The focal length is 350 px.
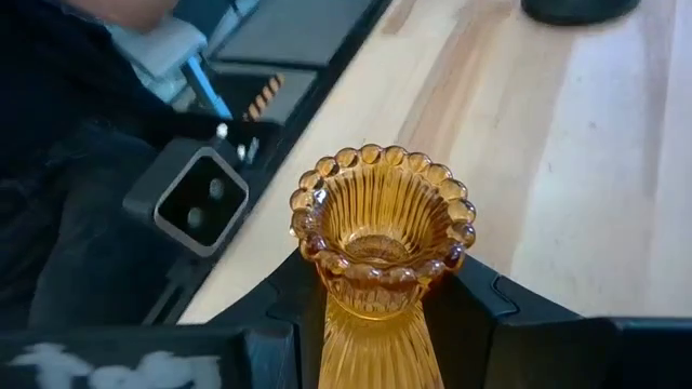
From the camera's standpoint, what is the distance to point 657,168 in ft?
0.52

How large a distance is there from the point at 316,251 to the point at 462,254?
0.03 meters

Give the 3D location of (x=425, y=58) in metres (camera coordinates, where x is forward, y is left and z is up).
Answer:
(0.247, -0.056, 0.095)

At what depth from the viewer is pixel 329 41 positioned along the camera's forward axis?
1815mm

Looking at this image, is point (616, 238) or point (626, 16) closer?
point (616, 238)

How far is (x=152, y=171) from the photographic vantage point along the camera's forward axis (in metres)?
0.17

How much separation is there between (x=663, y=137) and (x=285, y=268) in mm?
190

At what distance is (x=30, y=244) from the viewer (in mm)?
397

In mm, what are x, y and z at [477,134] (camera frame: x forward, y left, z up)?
(197, -74, 33)

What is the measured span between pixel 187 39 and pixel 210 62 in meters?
1.74

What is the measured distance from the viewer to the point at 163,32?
530mm

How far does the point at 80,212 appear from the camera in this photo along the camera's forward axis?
1.249 ft

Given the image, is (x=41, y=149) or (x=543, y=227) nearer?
(x=543, y=227)

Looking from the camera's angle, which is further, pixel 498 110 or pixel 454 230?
pixel 498 110

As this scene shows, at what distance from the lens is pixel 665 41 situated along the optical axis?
196 mm

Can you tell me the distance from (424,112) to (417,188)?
141mm

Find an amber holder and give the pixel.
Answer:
(378, 231)

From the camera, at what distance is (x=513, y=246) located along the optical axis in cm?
15.7
